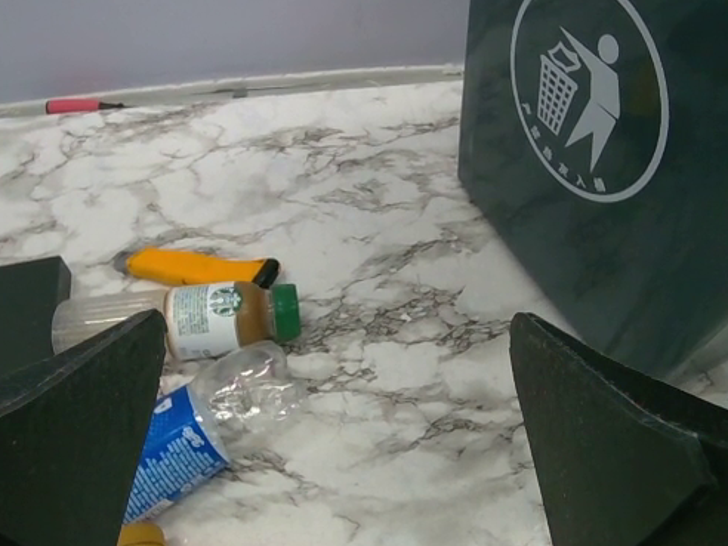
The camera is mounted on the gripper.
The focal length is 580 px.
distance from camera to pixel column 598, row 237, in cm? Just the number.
36.8
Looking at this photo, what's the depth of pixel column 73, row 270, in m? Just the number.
0.490
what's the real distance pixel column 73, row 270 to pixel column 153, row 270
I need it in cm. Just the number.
7.7
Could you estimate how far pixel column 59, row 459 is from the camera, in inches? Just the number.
3.9
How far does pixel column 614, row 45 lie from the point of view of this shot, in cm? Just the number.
29.2
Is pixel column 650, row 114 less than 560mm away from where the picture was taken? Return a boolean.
true
